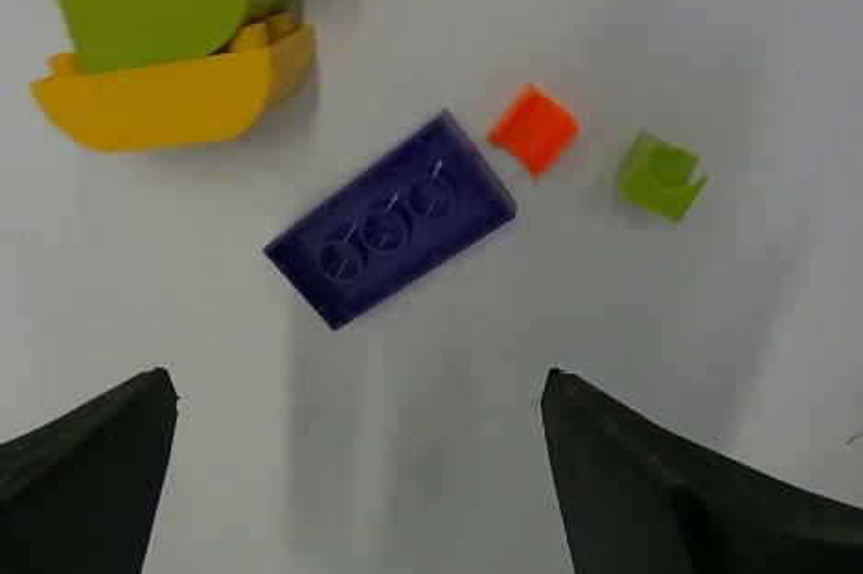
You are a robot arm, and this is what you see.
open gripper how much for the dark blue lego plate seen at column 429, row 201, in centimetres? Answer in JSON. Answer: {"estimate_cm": 3.2}
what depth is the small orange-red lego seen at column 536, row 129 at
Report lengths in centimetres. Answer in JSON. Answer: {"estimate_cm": 17.6}
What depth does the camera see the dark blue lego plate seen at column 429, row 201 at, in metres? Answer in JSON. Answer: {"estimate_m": 0.191}
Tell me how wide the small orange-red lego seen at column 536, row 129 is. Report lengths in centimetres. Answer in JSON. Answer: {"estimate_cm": 1.6}
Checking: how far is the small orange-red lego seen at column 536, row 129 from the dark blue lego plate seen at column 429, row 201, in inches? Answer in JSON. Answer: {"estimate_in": 1.3}
